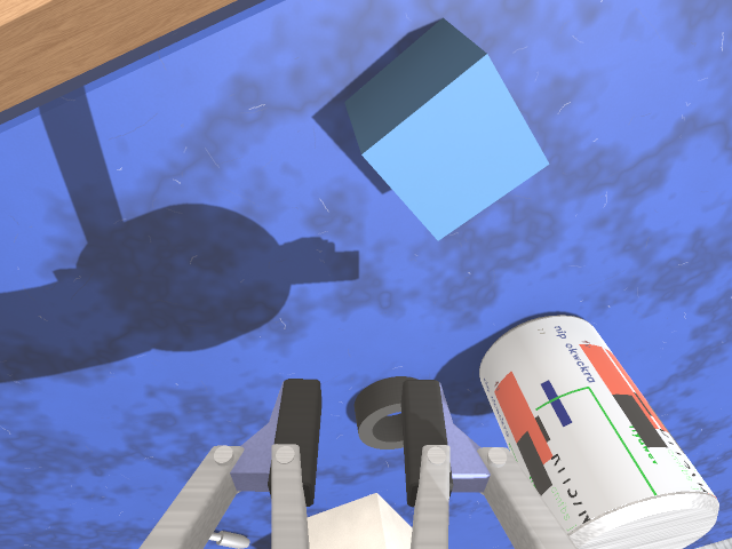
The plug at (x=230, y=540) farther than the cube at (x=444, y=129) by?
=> 9.2 inches
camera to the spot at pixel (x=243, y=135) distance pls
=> 7.0 inches
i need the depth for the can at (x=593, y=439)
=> 8.2 inches
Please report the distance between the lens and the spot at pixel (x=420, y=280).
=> 9.4 inches
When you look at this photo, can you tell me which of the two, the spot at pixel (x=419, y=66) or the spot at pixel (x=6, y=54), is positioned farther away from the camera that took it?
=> the spot at pixel (x=6, y=54)
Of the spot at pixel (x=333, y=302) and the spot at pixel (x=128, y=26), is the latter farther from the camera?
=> yes
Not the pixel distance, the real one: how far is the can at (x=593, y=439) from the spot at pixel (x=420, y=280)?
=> 4.1 inches
